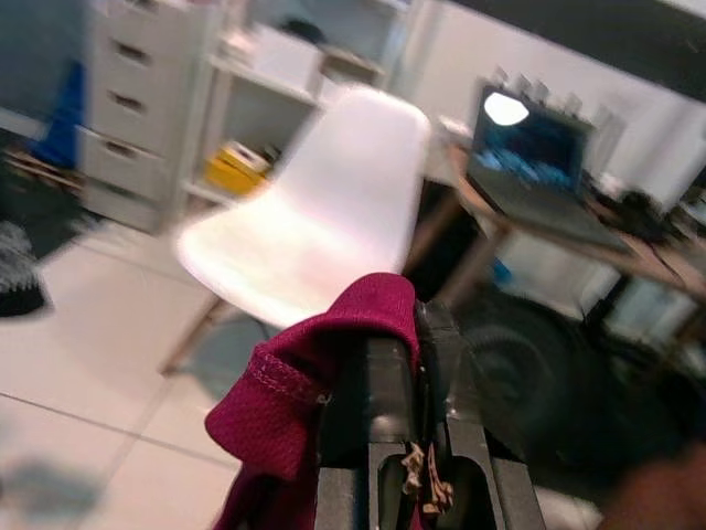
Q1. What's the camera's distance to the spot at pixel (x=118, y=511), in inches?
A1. Roughly 32.1 inches

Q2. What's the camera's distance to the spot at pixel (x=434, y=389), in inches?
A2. Roughly 2.8 inches

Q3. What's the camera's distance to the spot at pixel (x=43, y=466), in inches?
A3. Roughly 32.9 inches

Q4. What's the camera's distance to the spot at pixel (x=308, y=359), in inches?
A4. Roughly 3.1 inches

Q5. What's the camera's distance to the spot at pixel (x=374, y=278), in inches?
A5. Roughly 4.3 inches

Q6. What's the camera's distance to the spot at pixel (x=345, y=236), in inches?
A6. Roughly 40.9 inches

